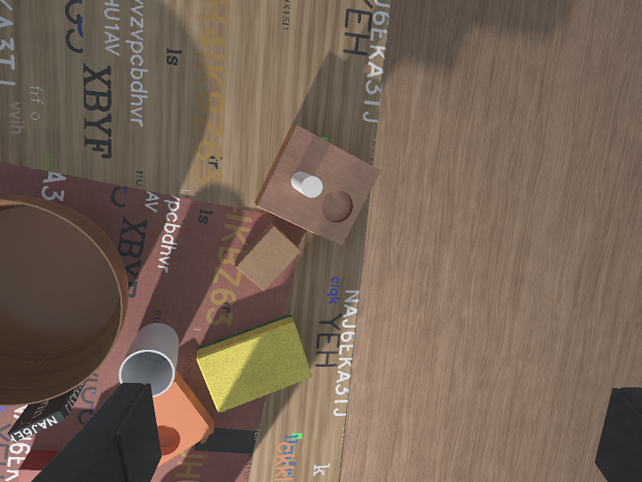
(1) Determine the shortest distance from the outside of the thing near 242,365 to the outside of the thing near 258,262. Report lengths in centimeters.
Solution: 4.5
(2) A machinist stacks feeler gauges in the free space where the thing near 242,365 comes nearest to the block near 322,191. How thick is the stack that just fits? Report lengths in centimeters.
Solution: 10.1
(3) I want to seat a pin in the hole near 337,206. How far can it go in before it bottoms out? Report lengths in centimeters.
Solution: 0.9
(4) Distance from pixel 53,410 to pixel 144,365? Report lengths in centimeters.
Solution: 9.1
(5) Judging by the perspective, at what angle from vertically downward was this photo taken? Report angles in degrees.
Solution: 17
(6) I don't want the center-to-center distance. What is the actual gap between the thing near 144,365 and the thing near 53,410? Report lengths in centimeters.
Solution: 6.0
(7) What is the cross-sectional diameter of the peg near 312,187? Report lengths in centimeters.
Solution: 1.9
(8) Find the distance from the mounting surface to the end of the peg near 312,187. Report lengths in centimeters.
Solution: 6.2
